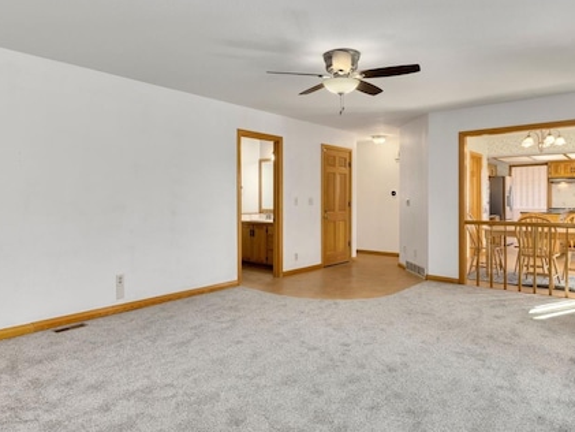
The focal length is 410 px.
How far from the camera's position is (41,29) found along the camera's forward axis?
121 inches

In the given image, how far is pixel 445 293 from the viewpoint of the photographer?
524 centimetres

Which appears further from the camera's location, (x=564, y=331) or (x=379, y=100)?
(x=379, y=100)

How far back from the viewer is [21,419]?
229 cm

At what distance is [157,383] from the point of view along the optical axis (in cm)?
272

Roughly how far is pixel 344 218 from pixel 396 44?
4.62 metres

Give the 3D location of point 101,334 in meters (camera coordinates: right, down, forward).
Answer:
(-1.66, 1.05, 3.68)

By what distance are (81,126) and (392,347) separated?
3.59m

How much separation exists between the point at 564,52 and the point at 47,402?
472cm

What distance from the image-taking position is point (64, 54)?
11.9 ft

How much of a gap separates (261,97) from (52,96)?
2314 mm

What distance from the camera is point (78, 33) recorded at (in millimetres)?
3149

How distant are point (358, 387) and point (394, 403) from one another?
0.89 feet

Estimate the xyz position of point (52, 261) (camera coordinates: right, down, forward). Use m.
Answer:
(-2.23, 0.43, 3.87)

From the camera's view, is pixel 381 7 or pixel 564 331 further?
pixel 564 331

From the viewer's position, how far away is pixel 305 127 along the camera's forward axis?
667 cm

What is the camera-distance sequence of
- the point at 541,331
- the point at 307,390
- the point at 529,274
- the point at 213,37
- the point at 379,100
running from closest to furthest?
the point at 307,390, the point at 213,37, the point at 541,331, the point at 379,100, the point at 529,274

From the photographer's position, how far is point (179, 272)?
497cm

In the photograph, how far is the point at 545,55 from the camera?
11.6ft

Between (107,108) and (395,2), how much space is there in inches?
122

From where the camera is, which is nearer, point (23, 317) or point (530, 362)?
point (530, 362)

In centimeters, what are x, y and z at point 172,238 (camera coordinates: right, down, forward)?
(-138, 26, 489)

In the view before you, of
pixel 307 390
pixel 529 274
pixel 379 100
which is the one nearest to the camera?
pixel 307 390
